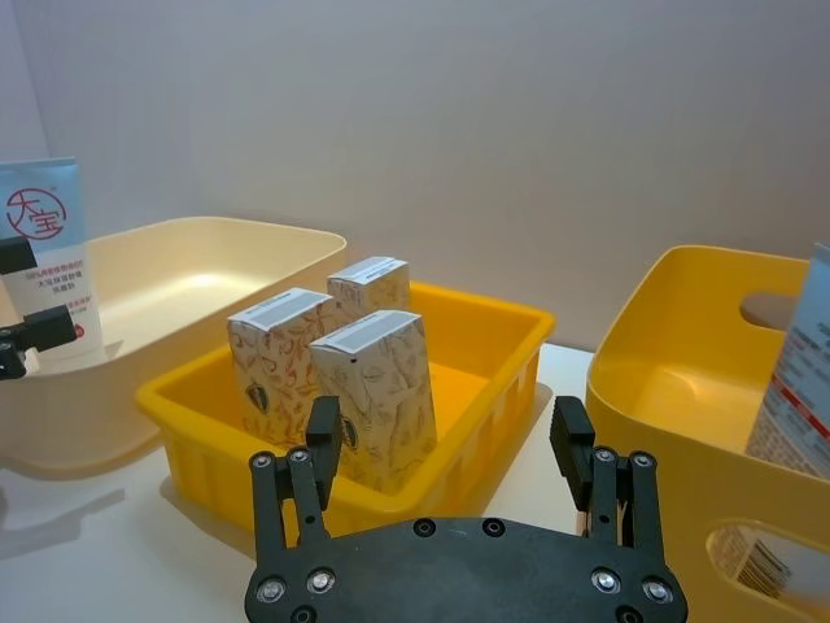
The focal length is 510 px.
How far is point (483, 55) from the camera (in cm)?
44.4
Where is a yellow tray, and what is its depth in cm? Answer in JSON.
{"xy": [483, 340], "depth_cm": 42.6}
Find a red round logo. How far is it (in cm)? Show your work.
Location: (35, 213)
Opposite edges: (36, 188), (36, 239)
Size in the image = 239 - 188 = 51 px
Real size ≈ 3.8 cm
Distance = focal length · real size / size in the image = 510 · 3.8 / 51 = 38.0 cm
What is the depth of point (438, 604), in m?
0.104
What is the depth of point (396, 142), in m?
0.509
